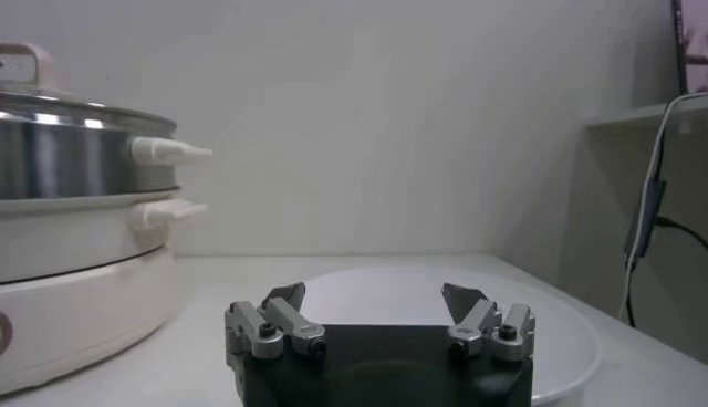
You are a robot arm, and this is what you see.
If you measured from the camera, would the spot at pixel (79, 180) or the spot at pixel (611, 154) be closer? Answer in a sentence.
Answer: The spot at pixel (79, 180) is nearer the lens.
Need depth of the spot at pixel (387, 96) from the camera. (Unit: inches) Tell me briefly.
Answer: 27.4 inches, roughly.
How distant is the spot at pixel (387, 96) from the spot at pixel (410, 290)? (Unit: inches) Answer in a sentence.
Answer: I get 15.0 inches.
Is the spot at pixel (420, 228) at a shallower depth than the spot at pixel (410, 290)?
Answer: no
